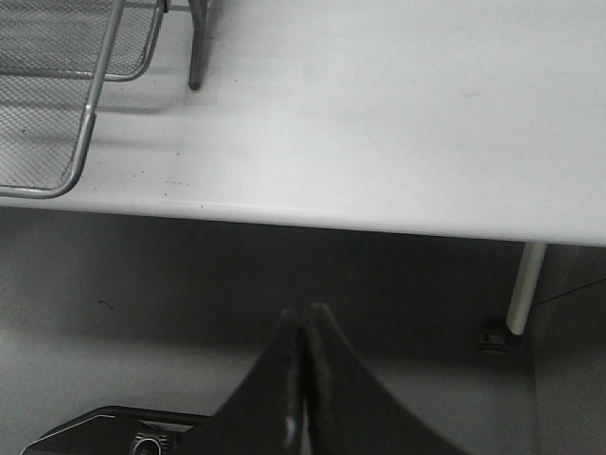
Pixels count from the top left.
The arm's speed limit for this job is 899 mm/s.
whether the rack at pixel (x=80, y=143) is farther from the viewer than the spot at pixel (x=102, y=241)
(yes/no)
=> No.
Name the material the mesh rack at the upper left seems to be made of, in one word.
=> Metal
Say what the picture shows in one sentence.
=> A white tabletop with metal mesh racks at its upper left is seen from above, with a grey floor below its edge and a blurry dark shape in the foreground.
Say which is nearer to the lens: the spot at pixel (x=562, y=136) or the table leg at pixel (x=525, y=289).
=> The spot at pixel (x=562, y=136).
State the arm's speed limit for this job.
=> The arm's speed limit is 899 mm/s.
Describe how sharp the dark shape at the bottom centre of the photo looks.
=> Blurry and out of focus
